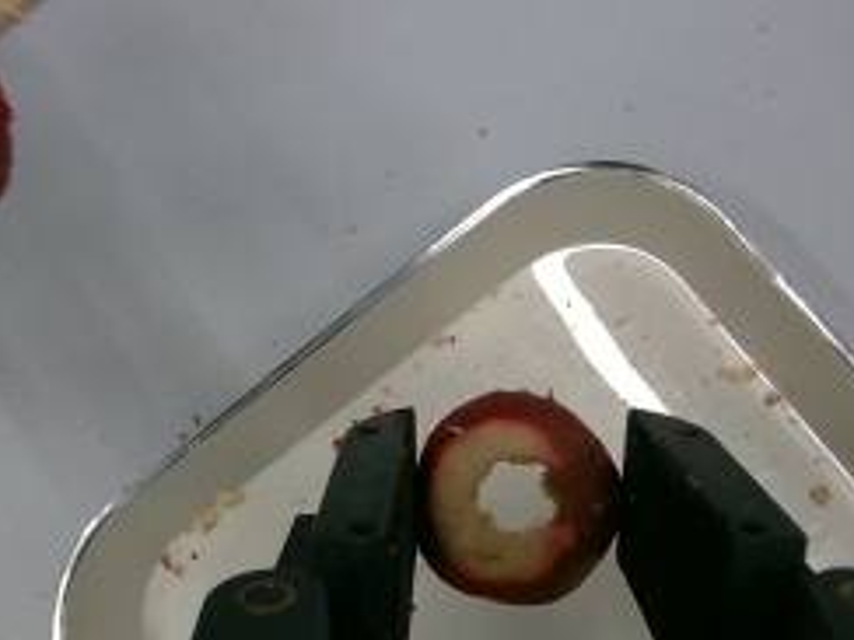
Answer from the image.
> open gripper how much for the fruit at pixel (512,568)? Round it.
About 2 cm
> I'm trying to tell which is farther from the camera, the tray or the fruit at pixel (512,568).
The tray
